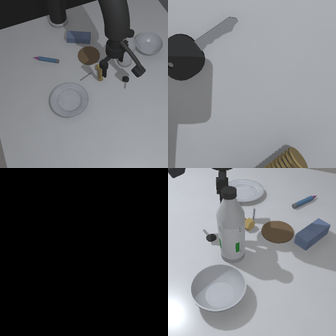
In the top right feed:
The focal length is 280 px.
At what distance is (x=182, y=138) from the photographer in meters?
0.199

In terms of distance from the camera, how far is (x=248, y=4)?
0.538ft

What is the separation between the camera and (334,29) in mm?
171

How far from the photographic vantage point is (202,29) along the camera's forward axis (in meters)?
0.169

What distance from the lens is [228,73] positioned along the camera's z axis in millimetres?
181

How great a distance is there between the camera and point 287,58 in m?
0.177

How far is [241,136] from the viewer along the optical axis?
0.200 meters

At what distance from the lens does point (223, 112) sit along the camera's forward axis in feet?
0.630

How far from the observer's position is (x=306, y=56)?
17.7cm
